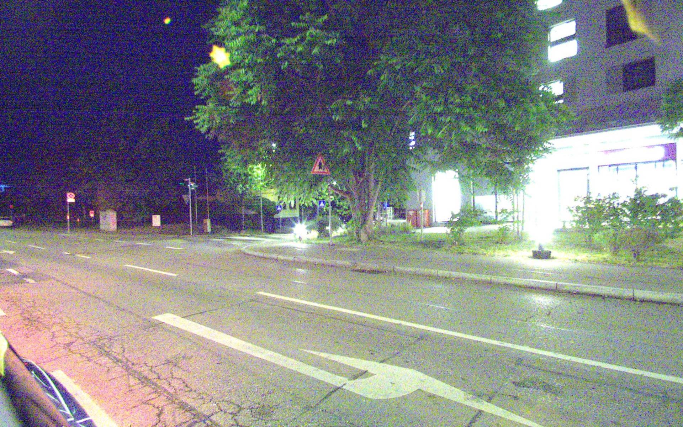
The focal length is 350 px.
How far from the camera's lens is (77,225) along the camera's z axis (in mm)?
37461

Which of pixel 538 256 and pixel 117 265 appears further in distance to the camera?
pixel 117 265

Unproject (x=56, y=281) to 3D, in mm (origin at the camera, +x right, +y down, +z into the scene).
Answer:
(-6159, 1473, 7812)

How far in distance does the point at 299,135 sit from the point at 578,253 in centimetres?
785

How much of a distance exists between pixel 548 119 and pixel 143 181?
2894cm

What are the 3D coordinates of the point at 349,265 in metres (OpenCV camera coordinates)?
(0.34, 1.33, 9.16)

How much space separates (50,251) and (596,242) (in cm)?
1996

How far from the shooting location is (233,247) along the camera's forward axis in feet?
54.2

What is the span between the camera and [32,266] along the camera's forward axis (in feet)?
34.3

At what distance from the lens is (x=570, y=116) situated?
29.8ft

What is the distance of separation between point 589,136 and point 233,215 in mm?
31592

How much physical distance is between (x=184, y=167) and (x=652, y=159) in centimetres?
3242

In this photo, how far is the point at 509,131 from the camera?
39.7 ft

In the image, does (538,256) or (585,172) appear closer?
(538,256)

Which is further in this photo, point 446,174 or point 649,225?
point 446,174

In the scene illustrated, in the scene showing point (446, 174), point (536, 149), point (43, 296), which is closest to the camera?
point (43, 296)

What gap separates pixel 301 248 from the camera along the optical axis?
12347 millimetres

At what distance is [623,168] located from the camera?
1704 centimetres

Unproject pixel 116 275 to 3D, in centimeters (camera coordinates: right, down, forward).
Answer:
(-528, 149, 855)

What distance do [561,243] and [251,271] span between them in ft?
31.4

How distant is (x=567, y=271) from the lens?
699cm

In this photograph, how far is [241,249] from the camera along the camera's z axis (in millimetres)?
15573

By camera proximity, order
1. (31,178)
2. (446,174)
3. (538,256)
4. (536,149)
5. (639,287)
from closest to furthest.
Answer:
(639,287), (538,256), (536,149), (446,174), (31,178)
